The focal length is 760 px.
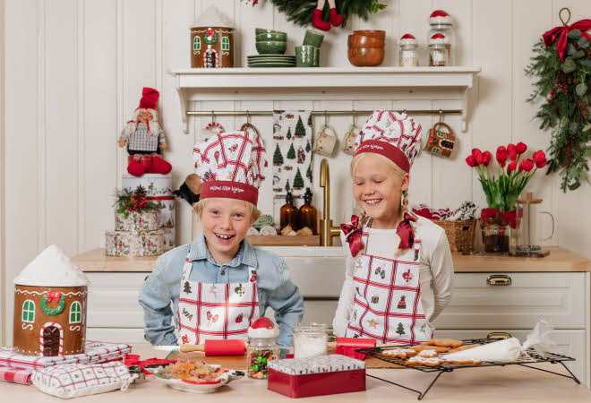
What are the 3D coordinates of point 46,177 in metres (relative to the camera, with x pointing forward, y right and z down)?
(3.40, -1.11, -0.11)

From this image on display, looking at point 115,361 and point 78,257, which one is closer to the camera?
point 115,361

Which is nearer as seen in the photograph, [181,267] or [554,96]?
[181,267]

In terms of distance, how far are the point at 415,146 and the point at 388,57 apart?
1307 mm

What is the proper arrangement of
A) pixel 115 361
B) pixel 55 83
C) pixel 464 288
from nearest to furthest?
pixel 115 361 → pixel 464 288 → pixel 55 83

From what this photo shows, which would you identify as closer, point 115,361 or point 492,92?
point 115,361

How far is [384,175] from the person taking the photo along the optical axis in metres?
2.04

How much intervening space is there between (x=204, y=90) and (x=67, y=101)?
616 millimetres

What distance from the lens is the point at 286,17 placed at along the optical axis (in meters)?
3.33

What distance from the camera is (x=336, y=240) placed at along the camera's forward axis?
10.9 feet

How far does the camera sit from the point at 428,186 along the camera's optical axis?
336cm

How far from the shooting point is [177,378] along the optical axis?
4.53 ft

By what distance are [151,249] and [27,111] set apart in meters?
0.91

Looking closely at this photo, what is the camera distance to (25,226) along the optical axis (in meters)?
3.39

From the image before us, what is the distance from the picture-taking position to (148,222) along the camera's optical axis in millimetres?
3082

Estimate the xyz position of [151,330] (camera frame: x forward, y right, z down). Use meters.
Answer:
(1.99, -0.37, 0.33)

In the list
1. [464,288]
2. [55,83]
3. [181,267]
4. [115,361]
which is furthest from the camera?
[55,83]

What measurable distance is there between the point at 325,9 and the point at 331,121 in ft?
1.57

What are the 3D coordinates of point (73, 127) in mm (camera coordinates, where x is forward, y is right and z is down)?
(3391, -985, -328)

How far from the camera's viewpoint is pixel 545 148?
3.33m

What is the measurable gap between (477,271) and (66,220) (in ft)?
5.89

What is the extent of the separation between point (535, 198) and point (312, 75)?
1127mm

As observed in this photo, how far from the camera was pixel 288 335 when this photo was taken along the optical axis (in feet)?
6.66
